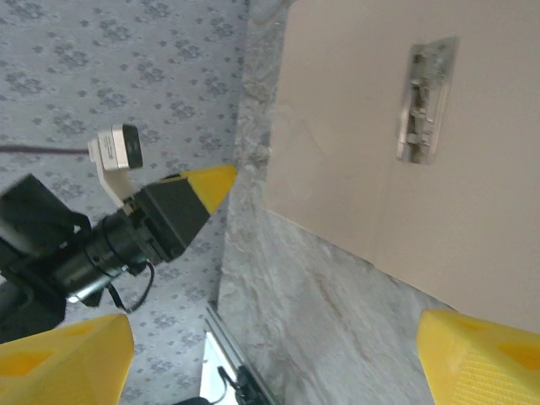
- Give the depth of the metal clip at pixel (432, 59) relative to the camera.
(A) 27.5 cm
(B) 13.2 cm
- A
- How long does the metal clip at pixel (432, 59) measure from end to end?
(A) 10.1 cm
(B) 2.5 cm
(C) 20.1 cm
(D) 5.1 cm
- A
